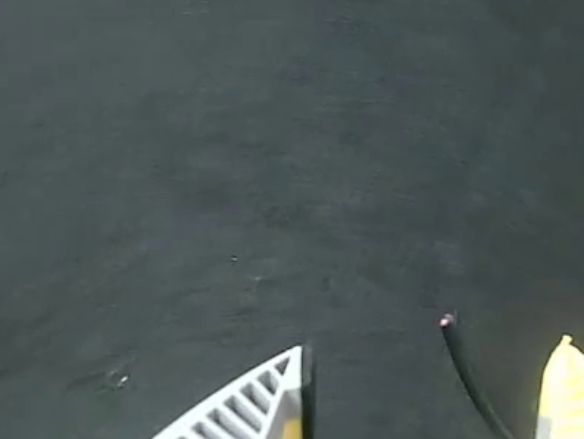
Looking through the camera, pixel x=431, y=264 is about twenty-seven centimetres away.
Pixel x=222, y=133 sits thirty centimetres from the camera.
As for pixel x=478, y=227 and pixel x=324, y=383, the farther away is pixel x=478, y=227.
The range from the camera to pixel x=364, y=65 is thirty-three centimetres.
